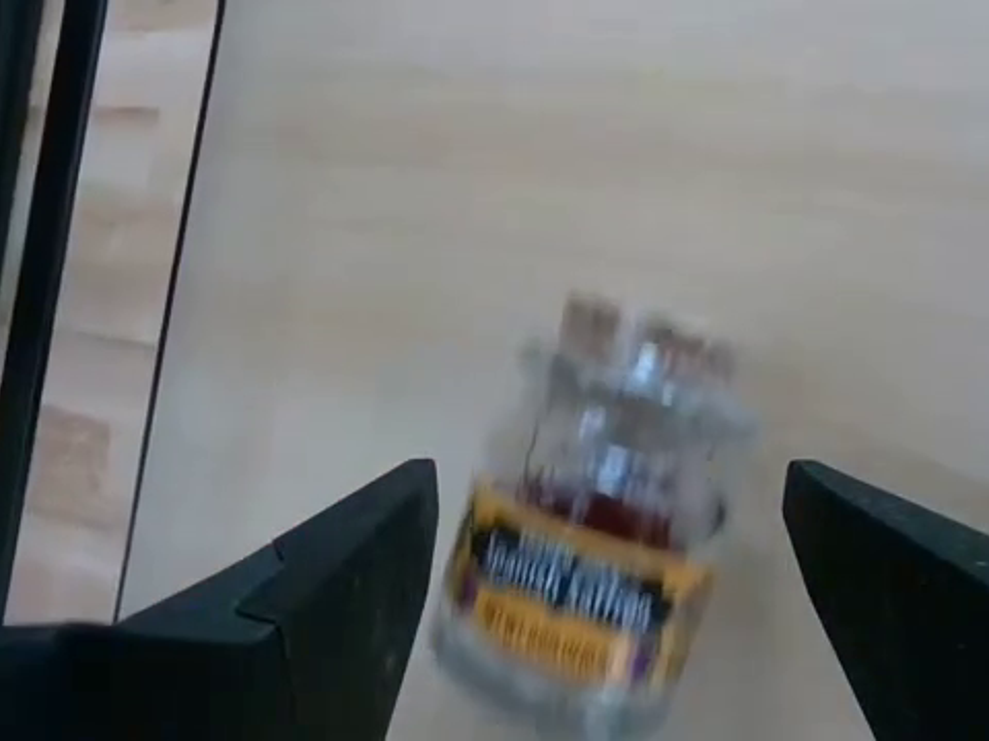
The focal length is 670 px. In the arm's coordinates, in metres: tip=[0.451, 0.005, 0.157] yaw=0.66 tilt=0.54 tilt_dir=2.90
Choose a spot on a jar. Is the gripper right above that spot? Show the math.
Jar: at (577, 577)
Spot straight below the gripper: (616, 486)
Gap right in the image ~ -0.001 m
Gap up in the image ~ -0.011 m
Image right, in the arm's axes = (cos(yaw), sin(yaw)) = (cos(0.66), sin(0.66)) = (0.790, 0.613)
Image up, in the arm's axes = (-sin(yaw), cos(yaw)) = (-0.613, 0.790)
Move = gap right * image right + gap up * image up = -0.001 * (0.790, 0.613) + (-0.011) * (-0.613, 0.790) = (0.006, -0.009) m
Goal = tip + move = (0.451, 0.005) + (0.006, -0.009) = (0.457, -0.004) m
Length of the move = sqrt(0.006**2 + (-0.009)**2) = 0.011 m
Lined up (within 0.02 m)? 0.011 < 0.02, so yes
